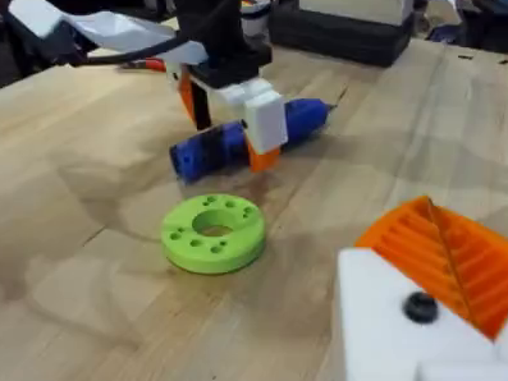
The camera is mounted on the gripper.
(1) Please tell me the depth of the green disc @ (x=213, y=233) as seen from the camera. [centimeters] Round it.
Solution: Roughly 42 centimeters from the viewpoint.
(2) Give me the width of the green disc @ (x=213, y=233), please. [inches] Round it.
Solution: Just about 3 inches.
